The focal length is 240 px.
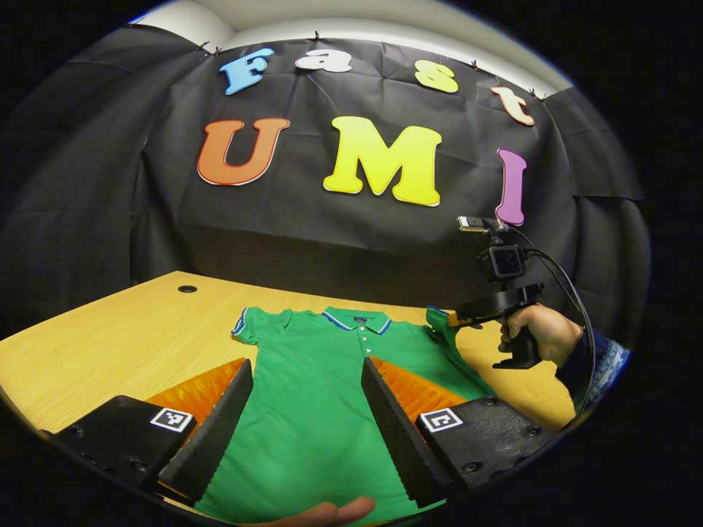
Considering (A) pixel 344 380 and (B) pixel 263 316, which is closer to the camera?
(A) pixel 344 380

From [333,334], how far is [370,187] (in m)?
0.455

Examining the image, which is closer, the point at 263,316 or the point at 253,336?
the point at 253,336

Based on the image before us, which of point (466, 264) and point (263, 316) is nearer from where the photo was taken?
point (263, 316)

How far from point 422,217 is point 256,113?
666 mm

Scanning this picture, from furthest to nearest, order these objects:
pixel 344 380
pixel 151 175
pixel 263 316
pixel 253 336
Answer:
pixel 151 175, pixel 263 316, pixel 253 336, pixel 344 380

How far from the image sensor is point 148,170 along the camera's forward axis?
52.0 cm

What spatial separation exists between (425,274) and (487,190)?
1.248 feet

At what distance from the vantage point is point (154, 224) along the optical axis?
0.578 metres

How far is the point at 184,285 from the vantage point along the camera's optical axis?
1.709 ft

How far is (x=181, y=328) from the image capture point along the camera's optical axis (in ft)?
1.070

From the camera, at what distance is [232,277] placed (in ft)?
2.128

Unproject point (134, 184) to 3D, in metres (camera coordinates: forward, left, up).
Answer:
(0.503, 0.737, 0.335)

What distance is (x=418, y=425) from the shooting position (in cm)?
6.8

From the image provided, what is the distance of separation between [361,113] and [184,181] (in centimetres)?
62.5

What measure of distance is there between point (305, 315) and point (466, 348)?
1.204 ft

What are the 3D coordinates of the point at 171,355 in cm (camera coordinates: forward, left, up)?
(24.5, 26.0, -15.7)

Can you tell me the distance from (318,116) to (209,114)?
409 mm

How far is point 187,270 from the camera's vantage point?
0.635m

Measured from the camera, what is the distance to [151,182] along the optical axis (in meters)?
0.538

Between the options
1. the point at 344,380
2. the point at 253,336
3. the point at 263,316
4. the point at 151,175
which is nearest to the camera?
the point at 344,380

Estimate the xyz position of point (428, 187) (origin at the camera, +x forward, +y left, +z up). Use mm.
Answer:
(634, -233, 253)

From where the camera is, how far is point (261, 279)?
657 millimetres
